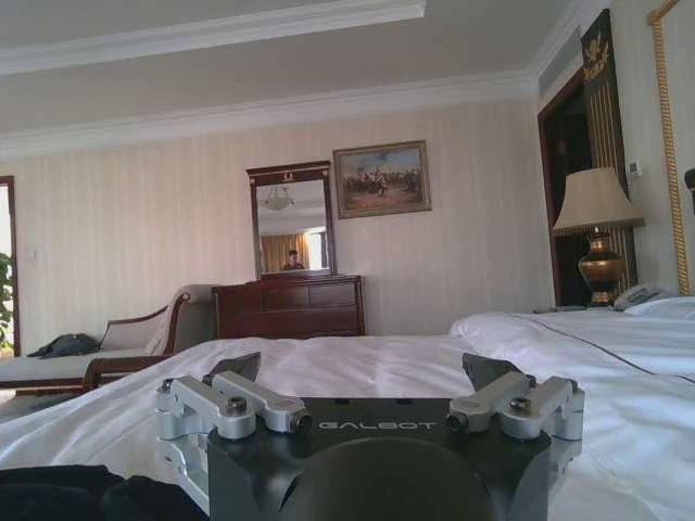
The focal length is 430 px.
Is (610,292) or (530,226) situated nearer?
(610,292)

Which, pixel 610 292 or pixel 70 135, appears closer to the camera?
pixel 610 292

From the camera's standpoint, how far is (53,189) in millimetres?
3861

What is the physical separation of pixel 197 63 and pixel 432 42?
167.7 cm

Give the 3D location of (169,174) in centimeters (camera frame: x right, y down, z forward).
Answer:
(-154.6, -79.9, 377.4)

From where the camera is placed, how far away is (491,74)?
349.6 cm

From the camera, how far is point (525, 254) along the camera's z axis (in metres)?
3.447

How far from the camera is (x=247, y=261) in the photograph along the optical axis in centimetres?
367.1

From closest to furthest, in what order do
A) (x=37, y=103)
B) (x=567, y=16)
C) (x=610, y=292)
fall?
(x=610, y=292) < (x=567, y=16) < (x=37, y=103)

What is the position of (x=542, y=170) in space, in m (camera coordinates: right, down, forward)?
(1.625, -0.760, 3.464)

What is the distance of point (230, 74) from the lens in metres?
3.187

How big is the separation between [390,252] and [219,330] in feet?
4.912

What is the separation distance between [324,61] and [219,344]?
235.1 cm

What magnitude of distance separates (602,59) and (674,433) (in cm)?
262.7

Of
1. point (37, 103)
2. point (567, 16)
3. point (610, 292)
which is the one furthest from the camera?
point (37, 103)

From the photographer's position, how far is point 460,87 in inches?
140.27

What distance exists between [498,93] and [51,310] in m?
4.350

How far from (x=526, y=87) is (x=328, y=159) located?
1743 millimetres

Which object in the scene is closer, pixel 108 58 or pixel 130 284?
pixel 108 58

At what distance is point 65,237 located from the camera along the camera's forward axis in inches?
150.72

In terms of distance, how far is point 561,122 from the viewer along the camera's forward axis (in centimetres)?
316.7

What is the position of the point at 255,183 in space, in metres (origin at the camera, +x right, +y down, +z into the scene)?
(-0.755, -0.687, 3.660)

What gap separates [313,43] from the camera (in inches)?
112.91
